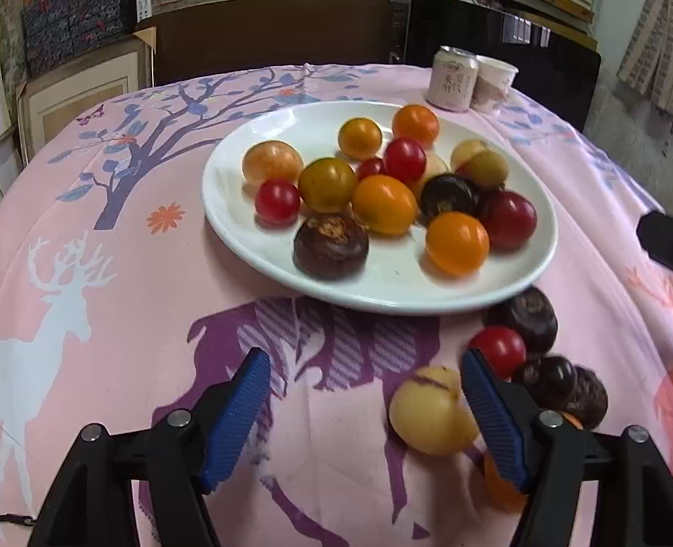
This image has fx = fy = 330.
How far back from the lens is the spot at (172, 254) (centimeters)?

It's about 20.2 cm away.

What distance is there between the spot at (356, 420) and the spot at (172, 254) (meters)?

Somewhere around 0.157 m.

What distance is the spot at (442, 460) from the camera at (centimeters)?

Roughly 12.6 cm.

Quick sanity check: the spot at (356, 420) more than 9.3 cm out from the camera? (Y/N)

Y

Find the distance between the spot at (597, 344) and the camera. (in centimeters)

Looks like 16.2 cm.

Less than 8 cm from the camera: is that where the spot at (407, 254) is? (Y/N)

N

